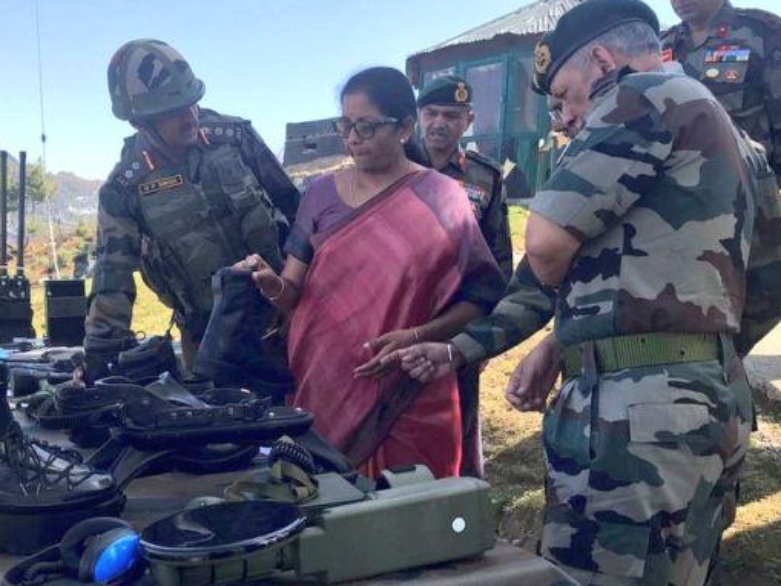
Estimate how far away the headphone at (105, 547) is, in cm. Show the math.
Edge pixels: (60, 551), (141, 551)
Physical span across the view ≈ 12.1 cm
Apparent span = 141 − 60 = 81 px
Focal length ≈ 870 px
Depth = focal length × physical span ÷ apparent span = 870 × 12.1 ÷ 81 = 130.0 cm
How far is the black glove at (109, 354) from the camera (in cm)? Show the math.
Edge pixels: (82, 366), (137, 340)
Physical span across the view ≈ 20.3 cm
Apparent span = √((137 − 82)² + (366 − 340)²) = 61 px
Depth = focal length × physical span ÷ apparent span = 870 × 20.3 ÷ 61 = 289.5 cm
